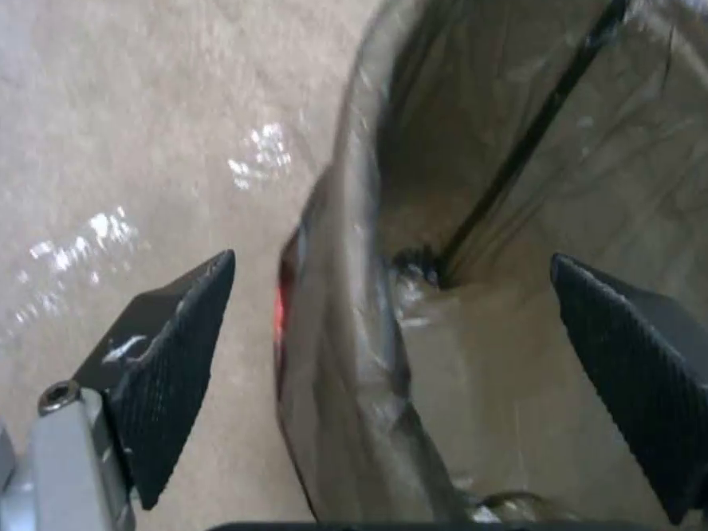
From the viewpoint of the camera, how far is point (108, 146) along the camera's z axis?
302 mm

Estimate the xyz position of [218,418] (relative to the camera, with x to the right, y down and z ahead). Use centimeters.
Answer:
(-10.6, 9.0, 30.1)

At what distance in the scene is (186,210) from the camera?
0.31 m

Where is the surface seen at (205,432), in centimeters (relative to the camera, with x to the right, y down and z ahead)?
(-11.6, 9.8, 30.0)

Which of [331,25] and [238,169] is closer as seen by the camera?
[238,169]

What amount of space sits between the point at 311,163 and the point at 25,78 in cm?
22.9

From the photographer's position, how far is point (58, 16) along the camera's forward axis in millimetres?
320

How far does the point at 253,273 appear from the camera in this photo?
31.7 centimetres

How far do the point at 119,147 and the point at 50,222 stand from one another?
66mm

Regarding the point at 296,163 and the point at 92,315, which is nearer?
the point at 92,315

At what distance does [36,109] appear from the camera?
29.2cm

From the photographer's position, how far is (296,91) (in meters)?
0.39

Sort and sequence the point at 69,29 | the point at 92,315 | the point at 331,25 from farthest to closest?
the point at 331,25 → the point at 69,29 → the point at 92,315

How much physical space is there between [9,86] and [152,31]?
11.3 cm

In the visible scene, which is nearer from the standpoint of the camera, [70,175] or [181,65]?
[70,175]

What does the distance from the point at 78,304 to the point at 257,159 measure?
0.16 meters

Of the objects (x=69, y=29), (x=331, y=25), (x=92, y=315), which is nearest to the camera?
(x=92, y=315)

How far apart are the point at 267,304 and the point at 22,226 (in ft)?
0.57

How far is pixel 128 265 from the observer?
28.1 centimetres

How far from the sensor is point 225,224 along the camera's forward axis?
0.32 meters

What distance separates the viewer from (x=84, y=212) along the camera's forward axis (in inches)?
11.10

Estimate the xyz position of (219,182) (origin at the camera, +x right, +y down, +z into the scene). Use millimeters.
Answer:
(-114, -52, 328)

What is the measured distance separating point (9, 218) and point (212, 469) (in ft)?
0.64
